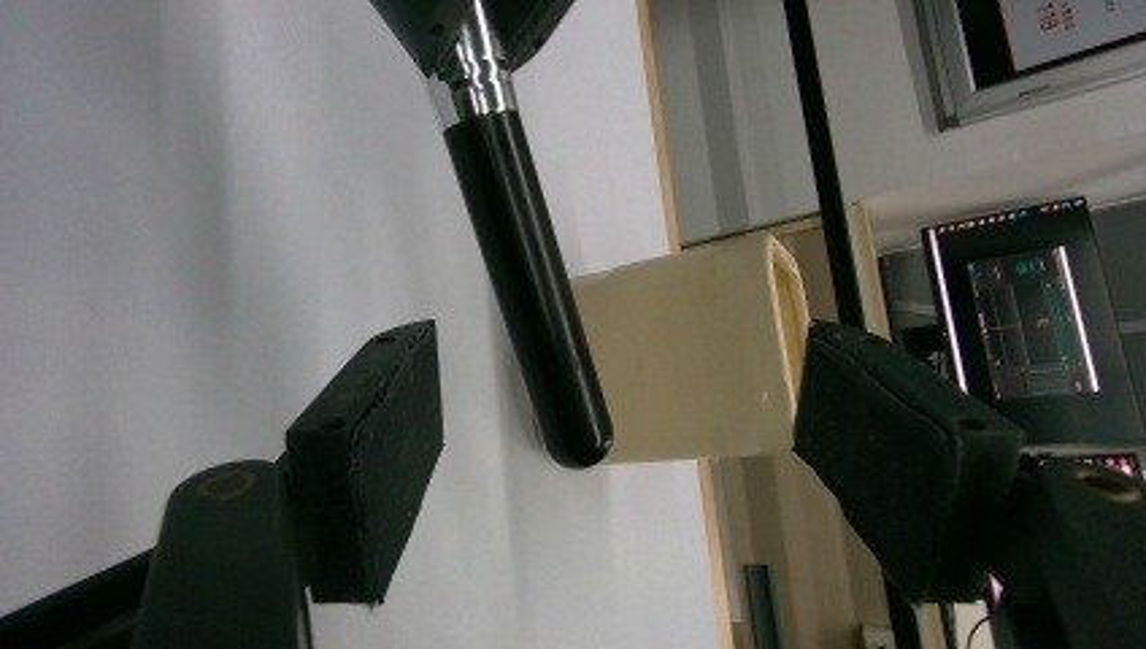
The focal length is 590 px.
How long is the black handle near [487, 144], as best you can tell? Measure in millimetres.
77 mm.
